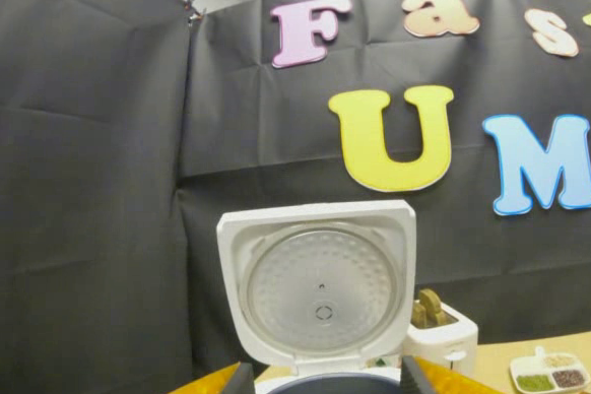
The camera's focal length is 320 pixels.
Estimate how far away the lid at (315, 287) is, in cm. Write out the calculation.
Real size: about 25.7 cm
Edges: (228, 297), (412, 278)
Size in pixels = sqrt((412 - 228)^2 + (297 - 278)^2) = 185 px
Depth = focal length * real size / size in pixels = 320 * 25.7 / 185 = 44.5 cm
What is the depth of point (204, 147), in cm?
101.2
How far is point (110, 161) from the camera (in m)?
0.748
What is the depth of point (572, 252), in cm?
75.0
